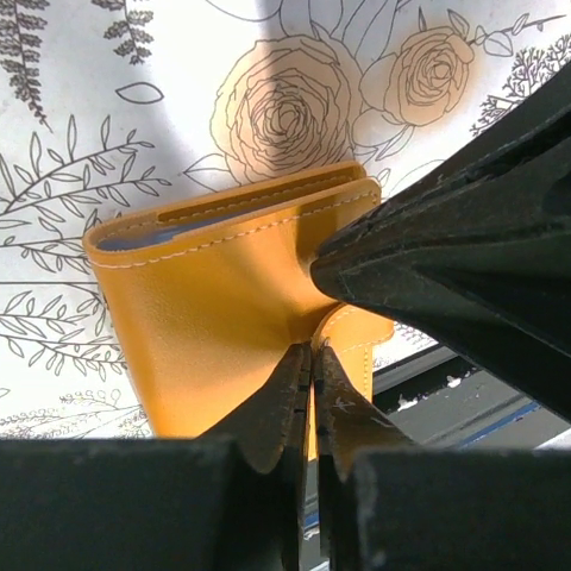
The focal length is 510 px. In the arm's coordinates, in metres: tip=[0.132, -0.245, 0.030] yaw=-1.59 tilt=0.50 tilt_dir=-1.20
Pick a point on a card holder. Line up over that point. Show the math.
Card holder: pixel (201, 261)
Where the gripper would land: (279, 309)
Gap right in the picture ≈ -0.025 m
Gap up in the picture ≈ 0.038 m
Picture right, in the arm's axes = (cos(yaw), sin(yaw)) = (cos(-1.59), sin(-1.59)) = (-0.019, -1.000)
Picture up, in the arm's axes = (-sin(yaw), cos(yaw)) = (1.000, -0.019)
Move = gap right × picture right + gap up × picture up = -0.025 × (-0.019, -1.000) + 0.038 × (1.000, -0.019) = (0.038, 0.024) m
Target = tip + move = (0.132, -0.245) + (0.038, 0.024) = (0.170, -0.221) m
Distance to move = √(0.038² + 0.024²) = 0.045 m
Lined up to begin with (within 0.02 m)? 0.045 ≥ 0.02, so no
